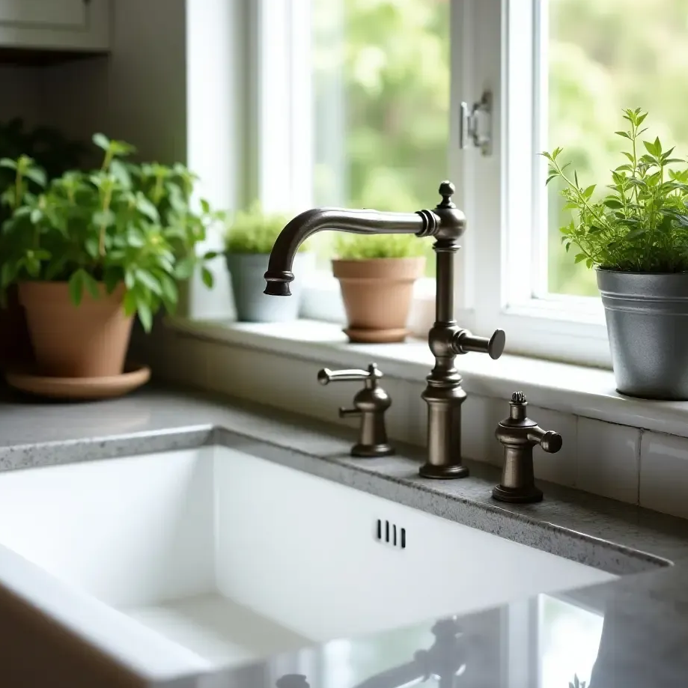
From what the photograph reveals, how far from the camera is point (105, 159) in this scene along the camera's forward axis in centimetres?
209

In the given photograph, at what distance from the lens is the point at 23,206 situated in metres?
2.15

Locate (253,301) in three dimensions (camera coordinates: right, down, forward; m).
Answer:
(-0.17, -0.08, 2.16)

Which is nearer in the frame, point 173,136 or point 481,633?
point 481,633

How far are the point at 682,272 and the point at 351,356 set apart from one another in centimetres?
66

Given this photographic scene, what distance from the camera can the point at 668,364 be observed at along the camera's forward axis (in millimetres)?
1308

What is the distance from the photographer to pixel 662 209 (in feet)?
4.17

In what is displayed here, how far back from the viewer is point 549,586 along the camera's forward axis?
127 cm

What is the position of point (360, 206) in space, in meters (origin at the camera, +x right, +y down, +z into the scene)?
(0.03, -0.25, 2.14)

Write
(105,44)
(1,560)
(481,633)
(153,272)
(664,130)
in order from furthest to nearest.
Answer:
(105,44) → (153,272) → (664,130) → (1,560) → (481,633)

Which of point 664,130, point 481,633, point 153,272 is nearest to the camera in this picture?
point 481,633

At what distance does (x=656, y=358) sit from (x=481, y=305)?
0.51m

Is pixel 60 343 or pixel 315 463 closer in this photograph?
pixel 315 463

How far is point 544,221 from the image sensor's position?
1761 millimetres

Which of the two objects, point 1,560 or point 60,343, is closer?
point 1,560

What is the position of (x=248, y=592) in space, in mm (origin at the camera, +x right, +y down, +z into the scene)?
(-144, 374, 1782)

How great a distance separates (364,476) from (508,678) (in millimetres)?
657

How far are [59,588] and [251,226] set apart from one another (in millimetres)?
1142

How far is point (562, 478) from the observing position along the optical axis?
57.4 inches

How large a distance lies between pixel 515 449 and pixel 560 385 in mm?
149

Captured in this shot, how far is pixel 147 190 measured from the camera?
7.10 ft

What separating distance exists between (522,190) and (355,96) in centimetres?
50

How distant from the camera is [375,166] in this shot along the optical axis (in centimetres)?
209
